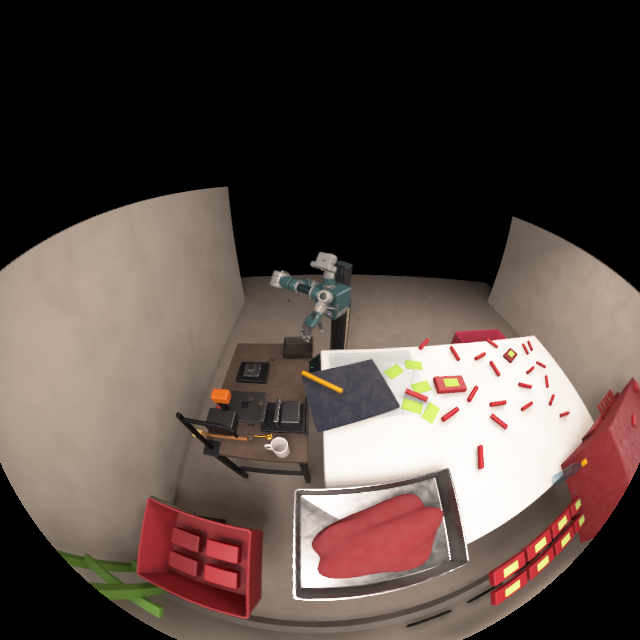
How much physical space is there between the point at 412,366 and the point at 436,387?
0.714 ft

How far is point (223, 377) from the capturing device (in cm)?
207.9

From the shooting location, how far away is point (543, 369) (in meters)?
1.060

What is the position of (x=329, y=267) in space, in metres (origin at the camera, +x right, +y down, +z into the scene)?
(0.057, -0.313, 1.234)

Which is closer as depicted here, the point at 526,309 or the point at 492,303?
the point at 526,309

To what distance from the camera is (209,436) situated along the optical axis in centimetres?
89.0

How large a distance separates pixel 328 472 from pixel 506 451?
99.2cm

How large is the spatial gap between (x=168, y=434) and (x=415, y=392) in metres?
1.791

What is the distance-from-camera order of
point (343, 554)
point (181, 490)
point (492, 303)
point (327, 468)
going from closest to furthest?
point (343, 554), point (327, 468), point (181, 490), point (492, 303)

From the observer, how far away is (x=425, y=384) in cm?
111.8

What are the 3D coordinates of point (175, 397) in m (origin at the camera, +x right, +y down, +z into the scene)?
(-1.191, 0.639, 1.376)

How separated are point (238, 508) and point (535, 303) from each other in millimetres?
4544

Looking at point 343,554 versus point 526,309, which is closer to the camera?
point 343,554

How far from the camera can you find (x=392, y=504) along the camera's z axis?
1.848 ft

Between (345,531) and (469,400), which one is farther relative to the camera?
(469,400)

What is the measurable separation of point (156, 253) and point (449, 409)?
2.188m

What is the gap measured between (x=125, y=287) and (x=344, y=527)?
5.407 ft

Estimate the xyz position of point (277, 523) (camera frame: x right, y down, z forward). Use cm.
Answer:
(-29.9, 143.2, 97.2)

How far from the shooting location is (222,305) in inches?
96.28

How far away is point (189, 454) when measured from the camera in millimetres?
1330

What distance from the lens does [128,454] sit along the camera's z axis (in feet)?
2.356

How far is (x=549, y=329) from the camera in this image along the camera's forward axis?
1835 mm

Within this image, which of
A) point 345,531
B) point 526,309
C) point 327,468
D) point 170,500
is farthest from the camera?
point 526,309
